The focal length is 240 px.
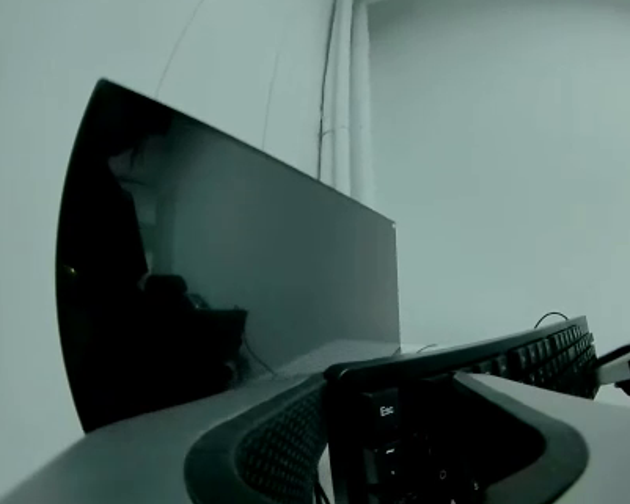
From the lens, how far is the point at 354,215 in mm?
434

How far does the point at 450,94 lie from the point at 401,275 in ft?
3.007

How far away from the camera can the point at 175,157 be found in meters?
0.190

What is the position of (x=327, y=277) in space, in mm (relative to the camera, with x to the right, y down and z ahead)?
(18, 37, 354)

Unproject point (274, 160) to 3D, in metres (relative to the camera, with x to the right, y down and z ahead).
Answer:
(-0.051, -0.107, 0.282)

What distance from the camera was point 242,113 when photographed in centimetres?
53.7

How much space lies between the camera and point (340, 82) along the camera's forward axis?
2.590 ft

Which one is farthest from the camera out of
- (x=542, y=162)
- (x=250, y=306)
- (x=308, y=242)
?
(x=542, y=162)

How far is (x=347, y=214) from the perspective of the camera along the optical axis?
41.7 cm

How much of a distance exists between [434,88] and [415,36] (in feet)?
1.445

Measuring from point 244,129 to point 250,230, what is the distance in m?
0.406

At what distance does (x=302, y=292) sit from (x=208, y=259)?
5.14 inches

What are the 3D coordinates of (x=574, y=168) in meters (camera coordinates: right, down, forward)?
(1.053, -0.380, 0.587)

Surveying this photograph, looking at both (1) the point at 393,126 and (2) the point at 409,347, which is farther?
(1) the point at 393,126

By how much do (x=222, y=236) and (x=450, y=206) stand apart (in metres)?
0.942

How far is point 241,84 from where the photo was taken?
20.65 inches

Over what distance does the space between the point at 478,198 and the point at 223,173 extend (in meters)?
0.972

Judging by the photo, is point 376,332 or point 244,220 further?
point 376,332

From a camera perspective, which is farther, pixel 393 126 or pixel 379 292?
pixel 393 126

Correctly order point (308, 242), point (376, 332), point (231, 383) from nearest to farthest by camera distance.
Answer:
point (231, 383) < point (308, 242) < point (376, 332)

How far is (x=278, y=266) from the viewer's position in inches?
11.00

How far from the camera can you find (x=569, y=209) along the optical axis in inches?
23.73

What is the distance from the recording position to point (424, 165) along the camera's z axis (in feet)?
3.117
